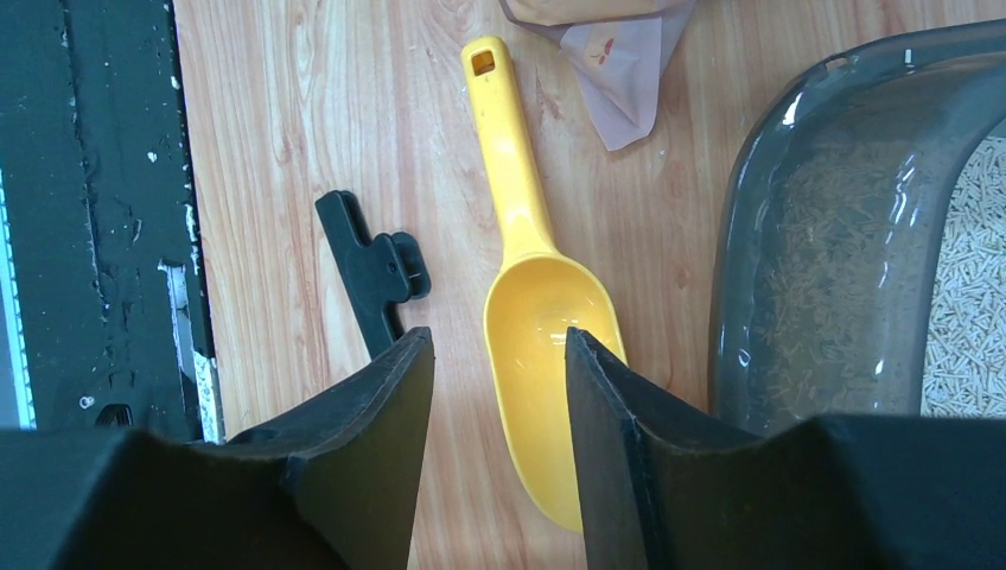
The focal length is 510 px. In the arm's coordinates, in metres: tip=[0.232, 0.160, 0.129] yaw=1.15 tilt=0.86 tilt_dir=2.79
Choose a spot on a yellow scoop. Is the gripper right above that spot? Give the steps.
Yellow scoop: pixel (546, 297)
Spot straight below the gripper: (502, 317)
Error right in the picture ≈ 0.020 m
Error up in the picture ≈ 0.009 m
Picture right, in the arm's axes = (cos(yaw), sin(yaw)) = (cos(1.15), sin(1.15)) = (0.408, 0.913)
Picture up, in the arm's axes = (-sin(yaw), cos(yaw)) = (-0.913, 0.408)
Move = error right × picture right + error up × picture up = 0.020 × (0.408, 0.913) + 0.009 × (-0.913, 0.408) = (0.000, 0.022) m
Goal = tip + move = (0.232, 0.160) + (0.000, 0.022) = (0.232, 0.182) m
Length of the move = √(0.000² + 0.022²) = 0.022 m
Lined up (within 0.02 m)? 0.022 ≥ 0.02, so no
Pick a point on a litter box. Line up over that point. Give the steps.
Litter box: pixel (867, 135)
Spot straight below the gripper: (502, 317)
Error right in the picture ≈ 0.115 m
Error up in the picture ≈ 0.060 m
Picture right, in the arm's axes = (cos(yaw), sin(yaw)) = (cos(1.15), sin(1.15)) = (0.408, 0.913)
Picture up, in the arm's axes = (-sin(yaw), cos(yaw)) = (-0.913, 0.408)
Move = error right × picture right + error up × picture up = 0.115 × (0.408, 0.913) + 0.060 × (-0.913, 0.408) = (-0.008, 0.129) m
Goal = tip + move = (0.232, 0.160) + (-0.008, 0.129) = (0.224, 0.289) m
Length of the move = √((-0.008)² + 0.129²) = 0.129 m
Already lined up (within 0.02 m)? 0.129 ≥ 0.02, so no
